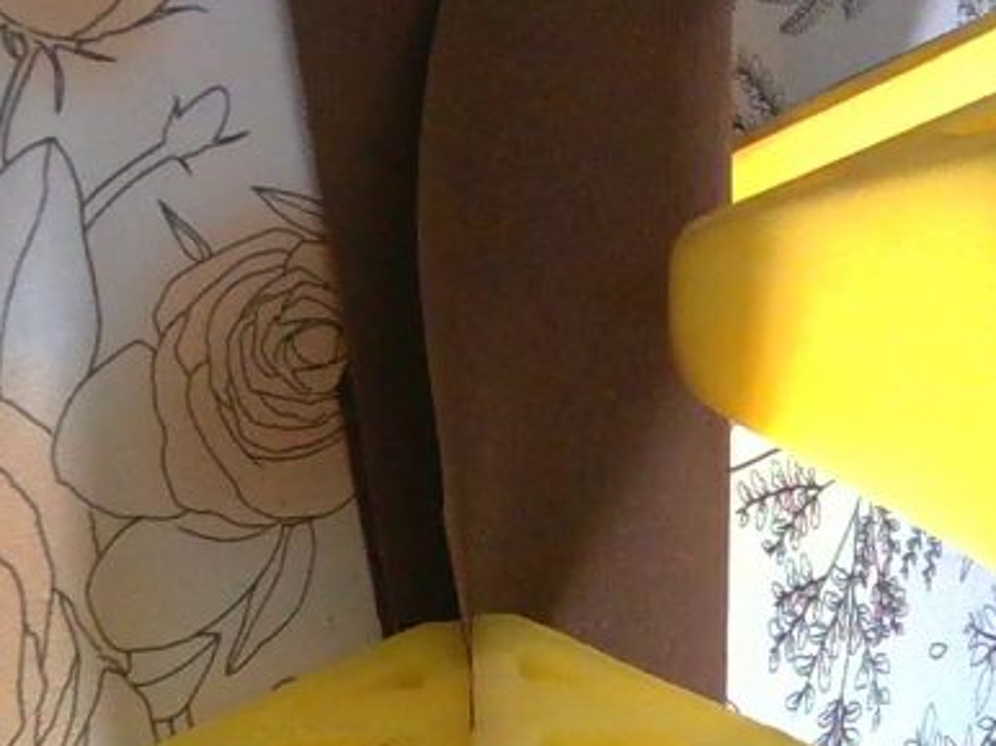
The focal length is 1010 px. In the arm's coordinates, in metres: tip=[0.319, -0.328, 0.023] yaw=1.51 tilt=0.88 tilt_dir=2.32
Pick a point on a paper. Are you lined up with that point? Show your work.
Paper: pixel (525, 200)
Spot straight below the gripper: (438, 662)
Offset right in the image: about 0.007 m
Offset up in the image: about 0.046 m
Image right, in the arm's axes = (cos(yaw), sin(yaw)) = (cos(1.51), sin(1.51)) = (0.061, 0.998)
Image up, in the arm's axes = (-sin(yaw), cos(yaw)) = (-0.998, 0.061)
Move = offset right * image right + offset up * image up = 0.007 * (0.061, 0.998) + 0.046 * (-0.998, 0.061) = (-0.045, 0.010) m
Target = tip + move = (0.319, -0.328) + (-0.045, 0.010) = (0.274, -0.318) m
Distance to move = sqrt((-0.045)^2 + 0.010^2) = 0.046 m
Lined up (within 0.02 m)? 0.046 >= 0.02, so no
